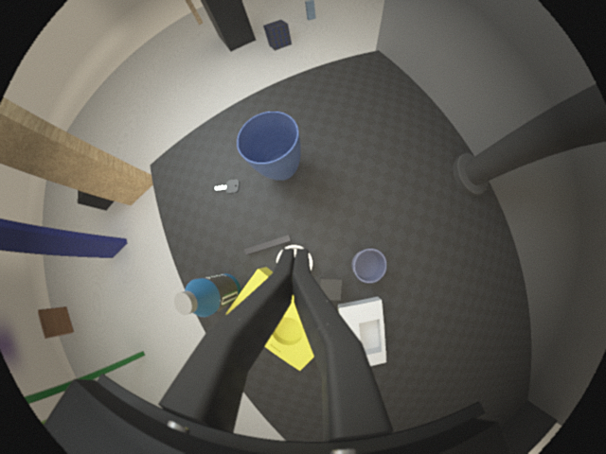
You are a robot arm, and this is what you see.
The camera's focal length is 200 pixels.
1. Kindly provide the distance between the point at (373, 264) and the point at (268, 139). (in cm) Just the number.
27.2
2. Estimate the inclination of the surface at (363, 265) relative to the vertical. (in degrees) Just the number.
90
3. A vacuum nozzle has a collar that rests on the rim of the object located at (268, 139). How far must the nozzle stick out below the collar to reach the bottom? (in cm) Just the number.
10.5
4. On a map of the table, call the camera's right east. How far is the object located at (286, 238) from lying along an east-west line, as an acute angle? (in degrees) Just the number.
17
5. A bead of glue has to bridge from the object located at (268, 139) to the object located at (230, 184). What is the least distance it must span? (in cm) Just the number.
5.5
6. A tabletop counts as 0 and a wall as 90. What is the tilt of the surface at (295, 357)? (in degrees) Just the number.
0
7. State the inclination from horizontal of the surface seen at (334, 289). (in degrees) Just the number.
0
